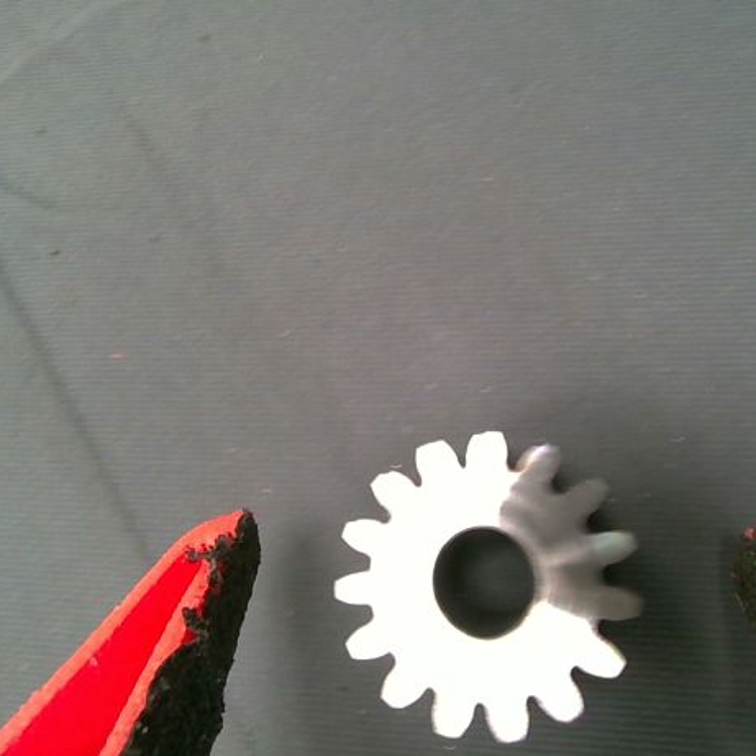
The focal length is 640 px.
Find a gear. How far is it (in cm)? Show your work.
Pixel: (514, 666)
Edge pixels: (465, 459), (516, 740)
Apparent span = sqrt((516 - 465)**2 + (740 - 459)**2) = 286 px
Actual span ~ 3.7 cm
Depth = focal length * actual span / apparent span = 640 * 3.7 / 286 = 8.3 cm
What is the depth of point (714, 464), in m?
0.108
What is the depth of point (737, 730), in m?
0.100
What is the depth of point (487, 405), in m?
0.115
